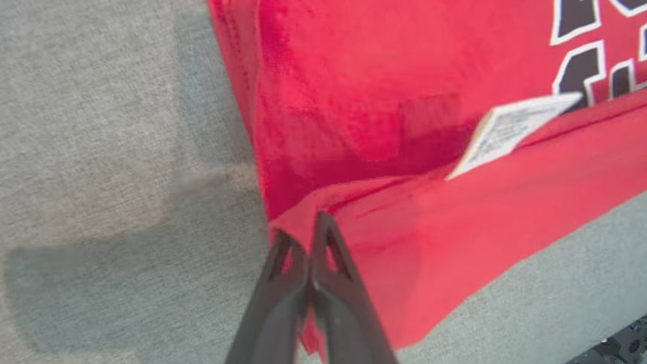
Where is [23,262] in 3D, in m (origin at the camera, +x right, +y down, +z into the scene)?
(-0.108, 0.029, 0.132)

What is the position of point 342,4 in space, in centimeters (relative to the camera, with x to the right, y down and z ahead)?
(0.7, -6.6, 13.8)

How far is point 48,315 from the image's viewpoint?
138 millimetres

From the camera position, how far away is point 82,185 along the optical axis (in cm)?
13.1

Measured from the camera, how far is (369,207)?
0.146 meters

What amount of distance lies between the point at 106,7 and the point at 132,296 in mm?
106

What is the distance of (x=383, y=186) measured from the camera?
150 millimetres

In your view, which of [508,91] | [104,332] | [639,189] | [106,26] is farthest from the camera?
[639,189]

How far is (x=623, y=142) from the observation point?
0.178m

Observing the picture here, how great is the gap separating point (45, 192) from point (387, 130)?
12.8 centimetres

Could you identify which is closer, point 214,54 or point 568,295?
point 214,54

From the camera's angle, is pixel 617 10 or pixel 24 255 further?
pixel 617 10

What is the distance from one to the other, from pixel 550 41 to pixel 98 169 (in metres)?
0.199

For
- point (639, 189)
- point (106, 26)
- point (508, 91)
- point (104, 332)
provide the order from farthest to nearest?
point (639, 189), point (508, 91), point (104, 332), point (106, 26)

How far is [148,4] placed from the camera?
0.125 m

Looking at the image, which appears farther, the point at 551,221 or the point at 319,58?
the point at 551,221

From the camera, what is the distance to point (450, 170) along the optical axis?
15.3 centimetres

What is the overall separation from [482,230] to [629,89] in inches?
4.39

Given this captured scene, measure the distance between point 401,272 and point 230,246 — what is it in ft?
0.237

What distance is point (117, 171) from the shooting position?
0.133m

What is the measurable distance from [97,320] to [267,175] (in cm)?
8.6

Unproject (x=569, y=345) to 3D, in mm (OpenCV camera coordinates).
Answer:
(157, 104, 241)

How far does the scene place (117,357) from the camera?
0.491 feet
